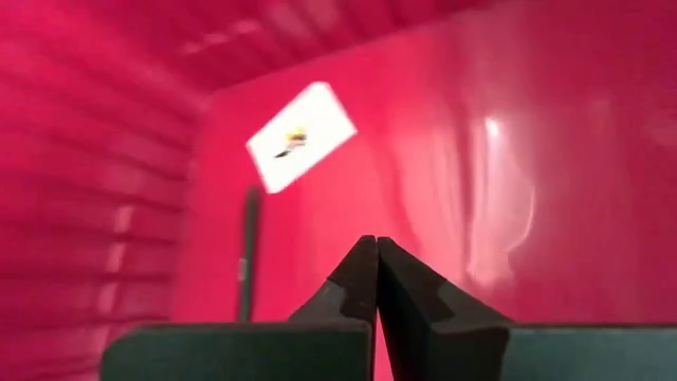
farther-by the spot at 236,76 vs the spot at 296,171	4.9 centimetres
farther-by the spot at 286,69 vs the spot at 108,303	5.6 centimetres
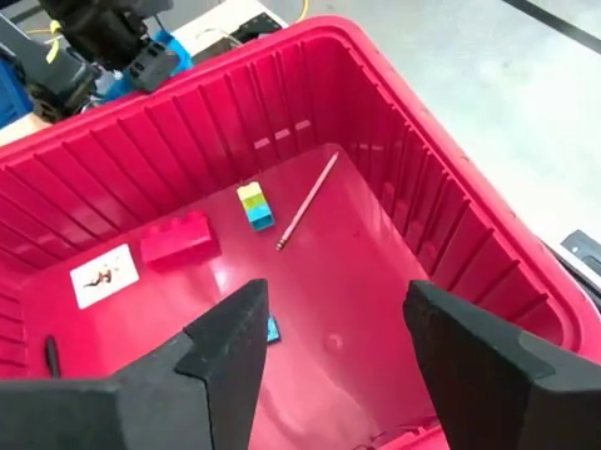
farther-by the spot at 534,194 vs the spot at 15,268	92.2 centimetres
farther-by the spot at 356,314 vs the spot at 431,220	8.6 centimetres
